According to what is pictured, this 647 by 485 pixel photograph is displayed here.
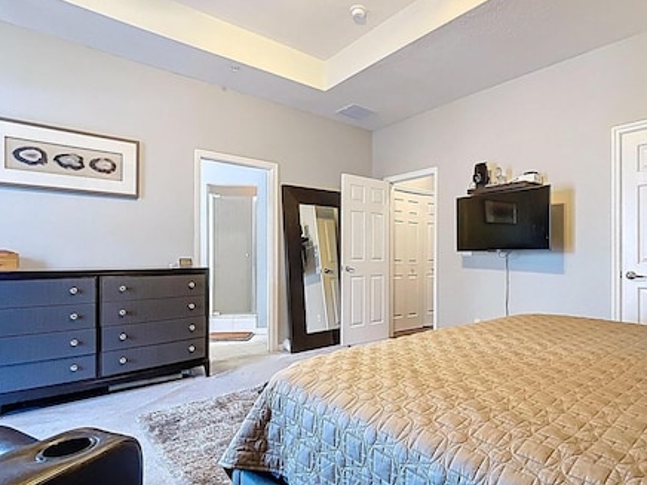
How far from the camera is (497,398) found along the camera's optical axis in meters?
0.95

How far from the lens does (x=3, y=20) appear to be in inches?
132

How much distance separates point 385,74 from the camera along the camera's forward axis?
3850mm

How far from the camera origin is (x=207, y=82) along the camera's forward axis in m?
4.24

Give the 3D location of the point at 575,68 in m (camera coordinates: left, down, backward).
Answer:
(-2.20, -1.51, -3.34)

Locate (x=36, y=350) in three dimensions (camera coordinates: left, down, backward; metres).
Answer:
(1.87, 0.72, -2.94)

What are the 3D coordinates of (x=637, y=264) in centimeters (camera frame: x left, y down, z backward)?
(-247, 18, -293)

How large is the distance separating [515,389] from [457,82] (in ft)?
11.9

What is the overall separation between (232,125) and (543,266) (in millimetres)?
3395

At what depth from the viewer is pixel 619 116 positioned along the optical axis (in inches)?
120

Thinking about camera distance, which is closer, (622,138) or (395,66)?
(622,138)

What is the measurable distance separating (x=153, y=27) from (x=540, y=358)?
11.6 ft

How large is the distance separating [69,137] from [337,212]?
109 inches

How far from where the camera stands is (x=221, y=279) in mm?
6124

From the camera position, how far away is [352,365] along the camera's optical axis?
4.24 feet

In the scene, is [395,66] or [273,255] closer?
[395,66]

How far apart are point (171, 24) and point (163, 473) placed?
10.4 ft

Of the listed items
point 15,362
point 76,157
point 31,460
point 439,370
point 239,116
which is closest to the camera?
point 31,460

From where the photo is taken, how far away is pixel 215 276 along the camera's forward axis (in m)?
6.06

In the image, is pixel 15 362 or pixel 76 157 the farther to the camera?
pixel 76 157

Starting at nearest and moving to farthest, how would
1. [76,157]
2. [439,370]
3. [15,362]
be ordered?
1. [439,370]
2. [15,362]
3. [76,157]

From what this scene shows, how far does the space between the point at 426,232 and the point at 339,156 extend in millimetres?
2062

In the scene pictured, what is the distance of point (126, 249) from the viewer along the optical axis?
3.79 metres
